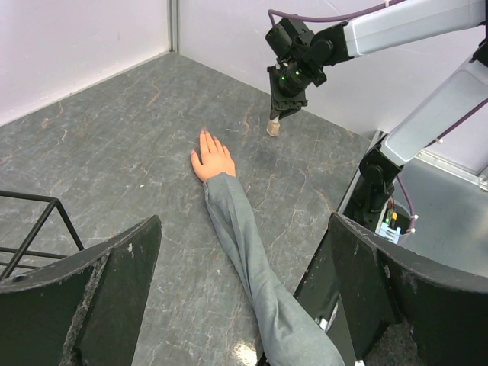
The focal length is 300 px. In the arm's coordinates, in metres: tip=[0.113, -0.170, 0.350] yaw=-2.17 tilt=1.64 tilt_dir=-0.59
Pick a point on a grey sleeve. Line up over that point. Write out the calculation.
Grey sleeve: pixel (293, 341)
Where the gripper would land: below the picture
Error right in the picture: about 0.101 m
Error up in the picture: about 0.028 m
Picture right, in the arm's axes = (cos(yaw), sin(yaw)) = (cos(-2.17), sin(-2.17)) = (-0.564, -0.826)
Picture up, in the arm's axes = (-sin(yaw), cos(yaw)) = (0.826, -0.564)
Move = error right * picture right + error up * picture up = 0.101 * (-0.564, -0.826) + 0.028 * (0.826, -0.564) = (-0.034, -0.099) m
New position = tip + move = (0.113, -0.170) + (-0.034, -0.099) = (0.079, -0.269) m
Length of the move = sqrt((-0.034)^2 + (-0.099)^2) = 0.105 m
Lined up already (within 0.02 m)? 0.105 >= 0.02, so no
